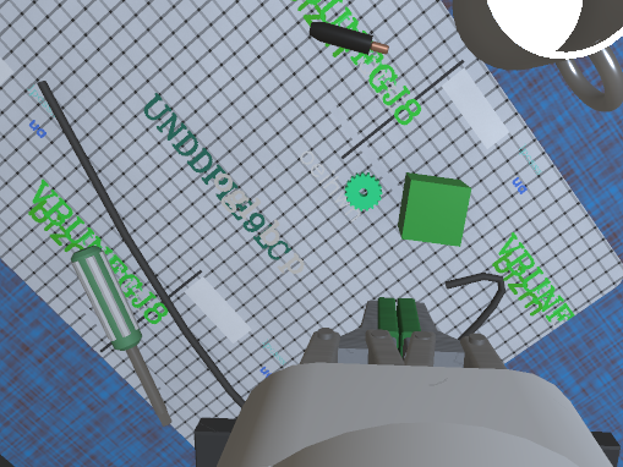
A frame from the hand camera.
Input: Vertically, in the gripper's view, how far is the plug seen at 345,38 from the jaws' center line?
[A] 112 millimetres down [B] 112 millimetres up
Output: B
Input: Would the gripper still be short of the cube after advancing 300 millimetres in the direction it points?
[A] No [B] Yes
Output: A
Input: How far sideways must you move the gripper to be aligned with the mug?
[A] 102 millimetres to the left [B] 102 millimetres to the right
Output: B
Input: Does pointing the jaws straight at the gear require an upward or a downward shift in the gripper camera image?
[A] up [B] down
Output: A
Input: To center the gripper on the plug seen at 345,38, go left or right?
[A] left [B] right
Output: A
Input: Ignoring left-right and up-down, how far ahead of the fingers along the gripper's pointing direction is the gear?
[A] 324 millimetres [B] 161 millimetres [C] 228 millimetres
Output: B
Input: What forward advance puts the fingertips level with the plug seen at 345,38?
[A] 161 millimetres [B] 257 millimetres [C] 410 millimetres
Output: A
